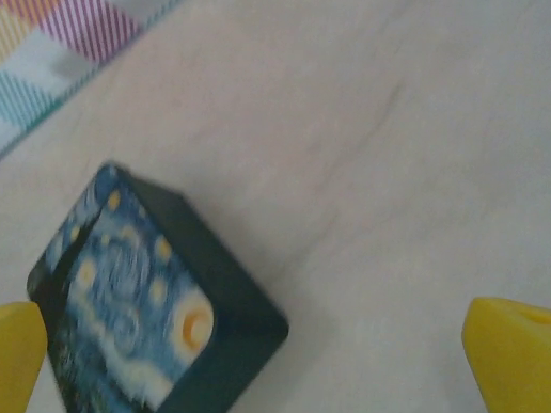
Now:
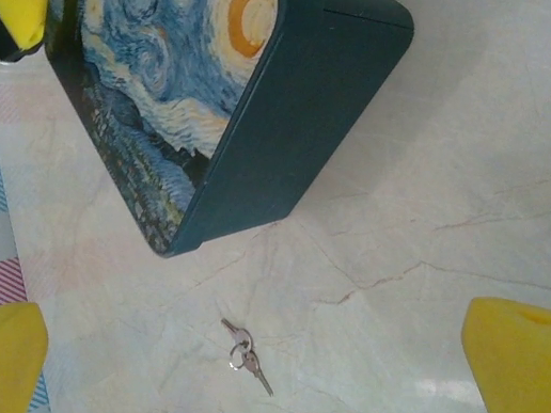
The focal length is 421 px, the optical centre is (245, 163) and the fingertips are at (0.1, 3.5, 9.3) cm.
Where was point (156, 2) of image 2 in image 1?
[137, 293]
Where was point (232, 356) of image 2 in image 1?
out of view
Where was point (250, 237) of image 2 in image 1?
out of view
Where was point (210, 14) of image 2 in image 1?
[173, 316]
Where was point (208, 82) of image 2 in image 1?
[164, 357]
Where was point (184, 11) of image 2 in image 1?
[156, 307]
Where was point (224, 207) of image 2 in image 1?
out of view
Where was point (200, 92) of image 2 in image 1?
[156, 361]
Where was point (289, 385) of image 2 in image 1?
out of view
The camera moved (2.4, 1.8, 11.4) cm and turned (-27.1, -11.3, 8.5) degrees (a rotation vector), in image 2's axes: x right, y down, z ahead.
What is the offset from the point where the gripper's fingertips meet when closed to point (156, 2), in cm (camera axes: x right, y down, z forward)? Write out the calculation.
Same point in image 1: (137, 293)
Lens distortion: small
Corrected for the turn = (137, 293) rotated by (27.1, 11.3, -8.5) degrees = (230, 96)
Disparity in y = 96 - 2 = 94 px
Pixels from centre = 96 - 163 = -67 px
Depth = (focal length * move down - pixels from centre * move ahead) / disparity = (421 * 1.8 - (-67) * 11.4) / 94 = (757.8 - (-763.8)) / 94 = 1521.6 / 94 = 16.2 cm
Right of the camera = (x - centre x) * depth / focal length = (156 - 245) * 16.2 / 421 = -3.4 cm
Down from the camera = (y - centre y) * depth / focal length = (2 - 163) * 16.2 / 421 = -6.2 cm
Offset = (right, down, depth) - fingertips = (-3.4, -6.2, 16.2) - (0.1, 3.5, 9.3) = (-3.5, -9.7, 6.9) cm
Between the fingers? no
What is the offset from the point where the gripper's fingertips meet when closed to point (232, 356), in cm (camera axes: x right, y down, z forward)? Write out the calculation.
Same point in image 1: out of view, so can't triangulate
Estimated depth ≈ 27.7 cm
Right of the camera = (x - centre x) * depth / focal length = (232 - 245) * 27.7 / 421 = -0.9 cm
Down from the camera = (y - centre y) * depth / focal length = (356 - 163) * 27.7 / 421 = 12.7 cm
Offset = (right, down, depth) - fingertips = (-0.9, 12.7, 27.7) - (0.1, 3.5, 9.3) = (-1.0, 9.2, 18.4) cm
Between the fingers? no
